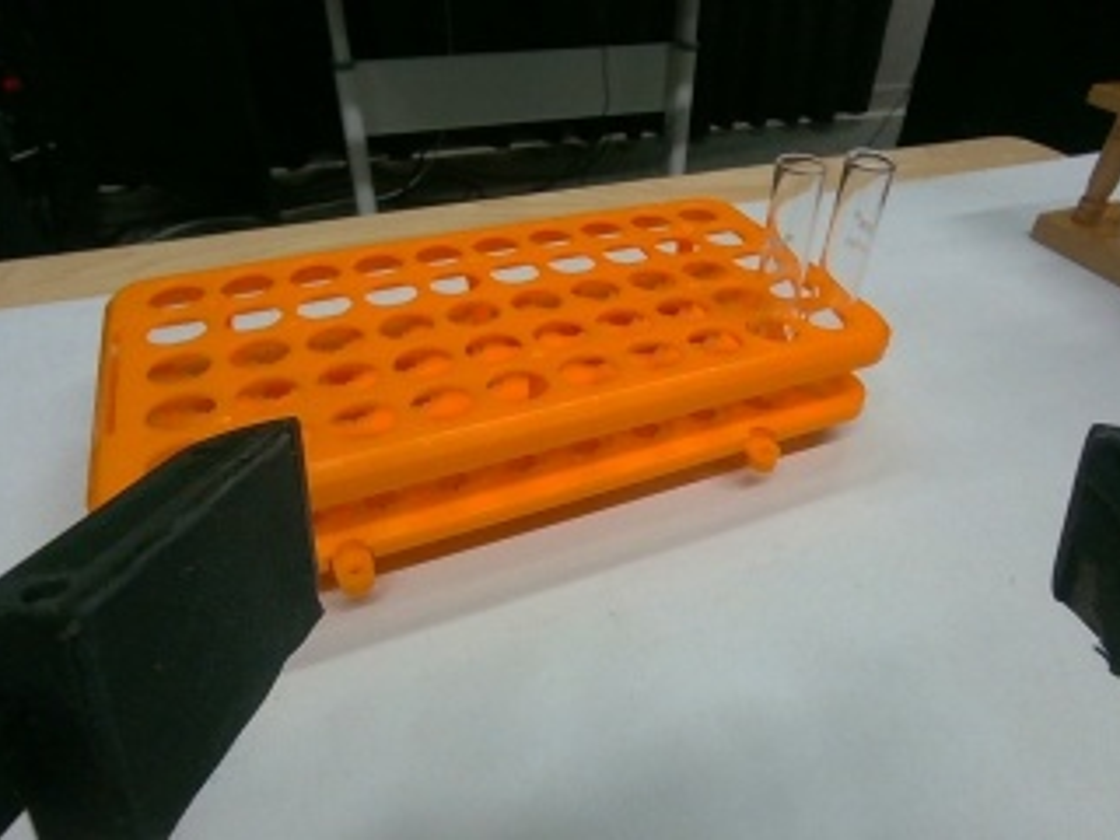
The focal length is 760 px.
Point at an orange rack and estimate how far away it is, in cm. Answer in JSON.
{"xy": [523, 365], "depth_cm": 23.4}
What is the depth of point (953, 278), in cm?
39.8
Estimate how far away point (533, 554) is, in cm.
23.8
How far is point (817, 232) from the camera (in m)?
0.240
